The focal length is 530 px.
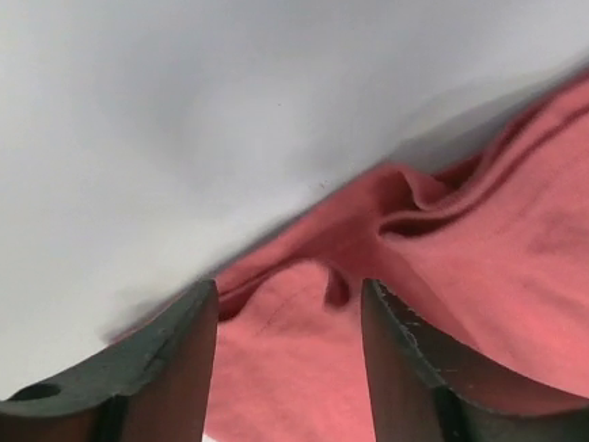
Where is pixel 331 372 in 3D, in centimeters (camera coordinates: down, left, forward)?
(6.4, -1.6, 22.5)

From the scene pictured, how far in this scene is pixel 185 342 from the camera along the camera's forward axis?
104 mm

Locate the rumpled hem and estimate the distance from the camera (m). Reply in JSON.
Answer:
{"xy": [493, 251], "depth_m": 0.182}

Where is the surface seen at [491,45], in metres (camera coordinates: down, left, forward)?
(-0.047, -0.053, 0.143)

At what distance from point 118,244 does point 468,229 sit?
4.45 inches

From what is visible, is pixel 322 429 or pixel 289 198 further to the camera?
pixel 322 429

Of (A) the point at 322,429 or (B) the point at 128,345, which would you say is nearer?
(B) the point at 128,345

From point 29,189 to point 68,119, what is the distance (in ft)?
0.094

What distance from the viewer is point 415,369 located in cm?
8.6

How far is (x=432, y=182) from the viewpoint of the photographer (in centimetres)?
16.3

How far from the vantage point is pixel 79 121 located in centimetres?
14.7

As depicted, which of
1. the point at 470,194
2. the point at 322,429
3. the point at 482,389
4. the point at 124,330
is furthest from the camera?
the point at 322,429

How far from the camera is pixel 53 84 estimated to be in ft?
0.459

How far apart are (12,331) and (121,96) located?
0.366 feet

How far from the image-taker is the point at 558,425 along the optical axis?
0.043 metres

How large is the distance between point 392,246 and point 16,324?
14.2 centimetres

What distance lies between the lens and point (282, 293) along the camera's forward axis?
19.4cm

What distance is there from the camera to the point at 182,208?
16.9cm
